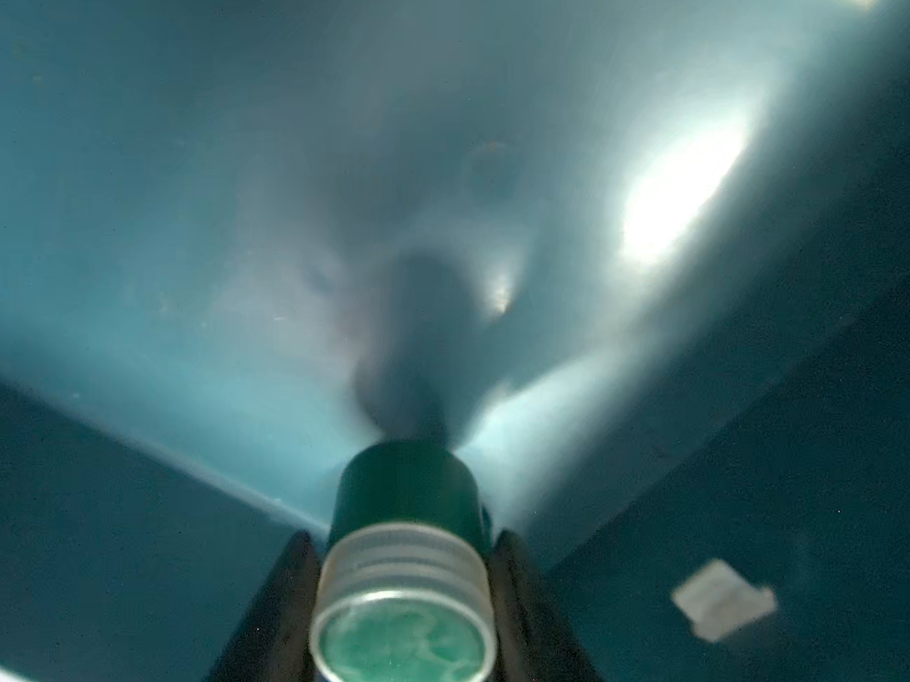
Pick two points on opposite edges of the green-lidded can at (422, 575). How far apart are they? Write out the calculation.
True size ≈ 2.6 cm
Opposite edges: (322, 575), (486, 575)
Apparent size = 486 − 322 = 164 px
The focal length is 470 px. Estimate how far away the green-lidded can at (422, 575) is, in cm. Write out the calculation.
Distance from the camera = focal length × true size ÷ apparent size = 470 × 2.6 ÷ 164 = 7.5 cm
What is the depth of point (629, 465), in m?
0.118
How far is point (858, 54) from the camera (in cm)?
7.0
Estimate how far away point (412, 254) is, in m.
0.101
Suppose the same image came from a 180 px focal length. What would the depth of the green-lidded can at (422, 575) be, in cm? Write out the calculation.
Distance from the camera = focal length × true size ÷ apparent size = 180 × 2.6 ÷ 164 = 2.9 cm
